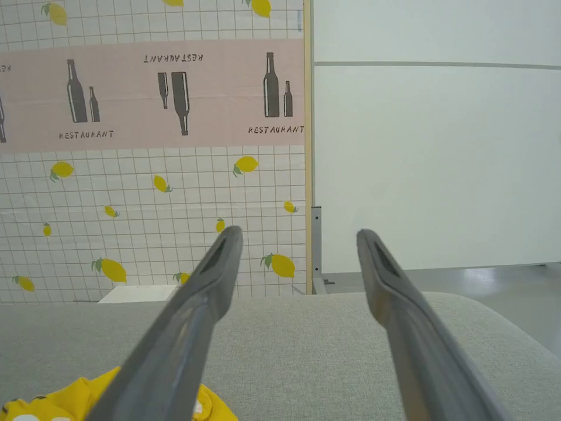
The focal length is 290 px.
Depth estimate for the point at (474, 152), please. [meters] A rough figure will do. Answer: Somewhere near 1.08 m.
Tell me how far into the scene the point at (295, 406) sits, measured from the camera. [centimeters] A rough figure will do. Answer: The depth is 28 cm.
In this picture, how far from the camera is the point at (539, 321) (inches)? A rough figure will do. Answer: Around 36 in.
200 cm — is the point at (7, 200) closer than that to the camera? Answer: yes
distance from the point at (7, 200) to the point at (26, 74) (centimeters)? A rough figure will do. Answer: About 42 cm.
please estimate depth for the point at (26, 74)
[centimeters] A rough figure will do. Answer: 85 cm.
